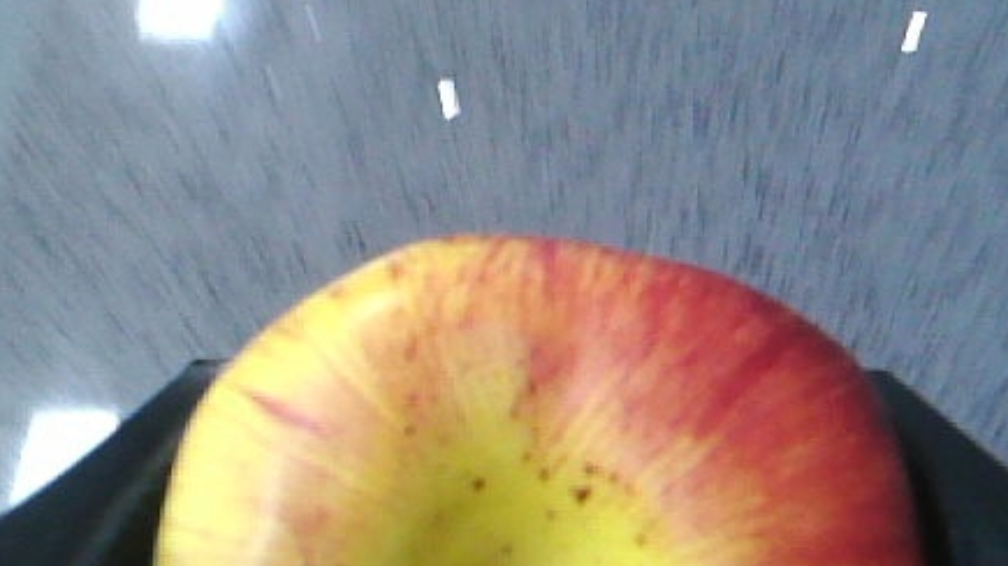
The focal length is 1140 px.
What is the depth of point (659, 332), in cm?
9.0
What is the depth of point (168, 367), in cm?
28.9
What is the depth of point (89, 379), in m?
0.29
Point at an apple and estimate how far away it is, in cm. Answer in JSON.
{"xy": [527, 495], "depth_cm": 8.6}
